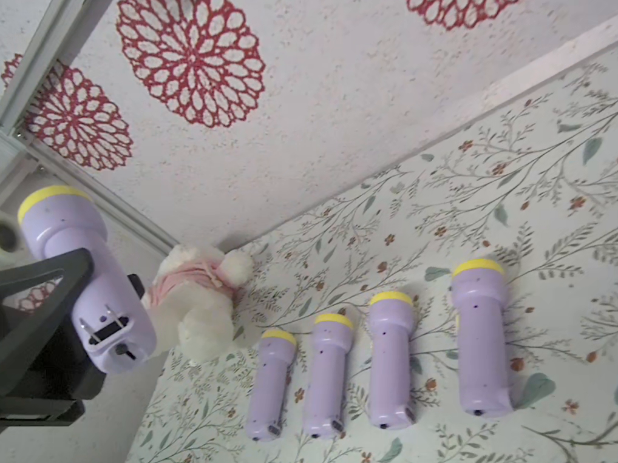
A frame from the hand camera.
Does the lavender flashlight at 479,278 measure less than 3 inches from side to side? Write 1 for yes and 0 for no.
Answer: 1
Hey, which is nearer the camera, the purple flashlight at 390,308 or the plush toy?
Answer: the purple flashlight
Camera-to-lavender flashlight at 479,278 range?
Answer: 13.7 inches
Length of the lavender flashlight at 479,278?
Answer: 4.8 inches
